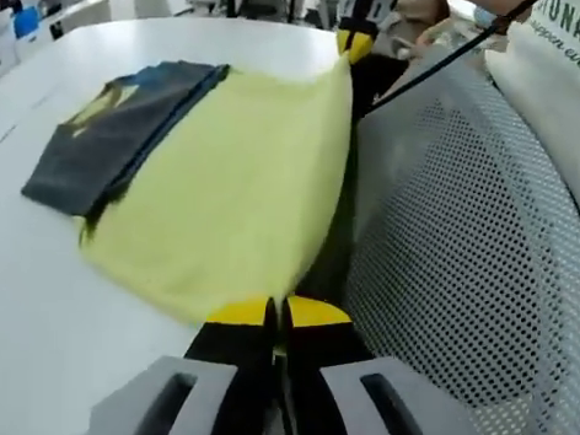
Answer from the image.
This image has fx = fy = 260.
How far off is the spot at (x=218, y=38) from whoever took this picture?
47.4 cm
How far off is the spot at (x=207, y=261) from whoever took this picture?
19.7 cm
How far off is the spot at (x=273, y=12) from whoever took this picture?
187.7 cm
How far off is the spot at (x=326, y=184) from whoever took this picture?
17.7 cm
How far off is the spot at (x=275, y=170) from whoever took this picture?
25.2 cm
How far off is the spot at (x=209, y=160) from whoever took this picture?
25.8 cm
